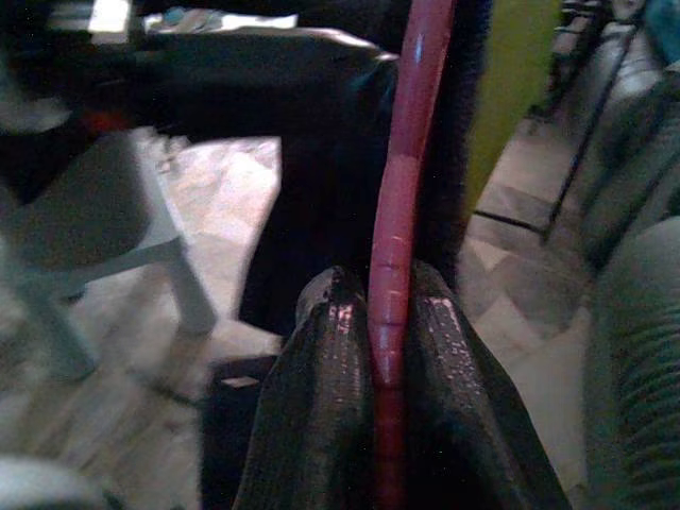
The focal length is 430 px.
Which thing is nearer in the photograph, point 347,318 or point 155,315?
point 347,318

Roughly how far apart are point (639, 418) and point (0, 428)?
107.8cm

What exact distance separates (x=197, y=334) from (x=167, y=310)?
0.09 m

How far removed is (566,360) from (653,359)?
0.40m

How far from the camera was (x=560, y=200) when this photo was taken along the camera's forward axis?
3.464 ft

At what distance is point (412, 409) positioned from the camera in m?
0.06

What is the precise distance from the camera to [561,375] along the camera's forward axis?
89.7 cm

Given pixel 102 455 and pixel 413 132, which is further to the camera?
pixel 102 455

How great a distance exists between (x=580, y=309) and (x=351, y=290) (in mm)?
1124

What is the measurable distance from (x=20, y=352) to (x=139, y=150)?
1.821 ft

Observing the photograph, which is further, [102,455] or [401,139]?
[102,455]

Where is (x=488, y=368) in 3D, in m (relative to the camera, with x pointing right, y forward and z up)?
(0.022, 0.062, -0.018)

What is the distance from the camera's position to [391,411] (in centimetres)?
6.5

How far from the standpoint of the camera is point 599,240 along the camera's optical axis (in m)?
1.00

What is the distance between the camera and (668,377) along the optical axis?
1.684ft

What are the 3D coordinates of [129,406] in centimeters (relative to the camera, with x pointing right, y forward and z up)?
(-40.9, 83.3, -31.2)

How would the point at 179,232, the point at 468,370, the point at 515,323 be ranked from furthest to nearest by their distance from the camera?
the point at 515,323
the point at 179,232
the point at 468,370

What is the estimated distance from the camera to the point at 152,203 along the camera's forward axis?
76.8cm

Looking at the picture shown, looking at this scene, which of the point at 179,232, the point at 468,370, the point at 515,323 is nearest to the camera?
the point at 468,370

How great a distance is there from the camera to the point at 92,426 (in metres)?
0.82

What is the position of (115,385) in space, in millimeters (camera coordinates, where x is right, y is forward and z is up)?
(-447, 852, -276)

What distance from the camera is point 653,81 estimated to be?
35.48 inches
